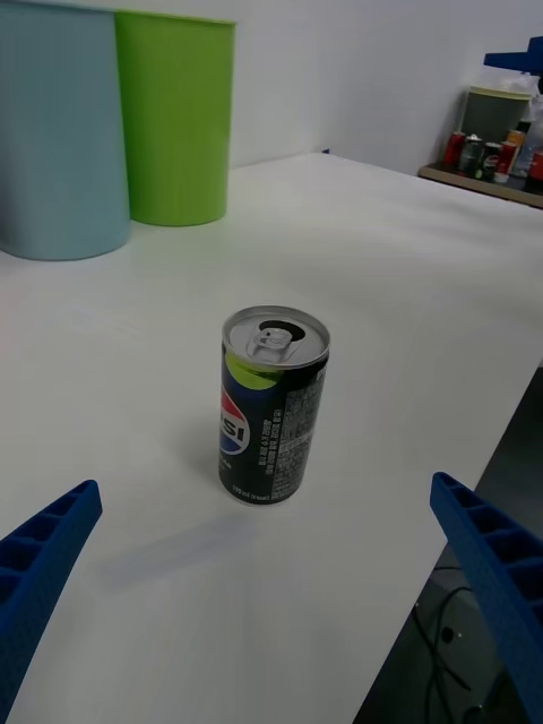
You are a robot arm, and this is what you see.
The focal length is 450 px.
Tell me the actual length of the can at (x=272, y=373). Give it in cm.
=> 11.0 cm
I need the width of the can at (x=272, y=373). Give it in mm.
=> 49 mm
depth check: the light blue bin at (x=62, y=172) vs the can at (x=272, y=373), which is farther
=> The light blue bin
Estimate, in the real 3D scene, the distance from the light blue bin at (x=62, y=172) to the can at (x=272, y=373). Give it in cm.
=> 36.4 cm
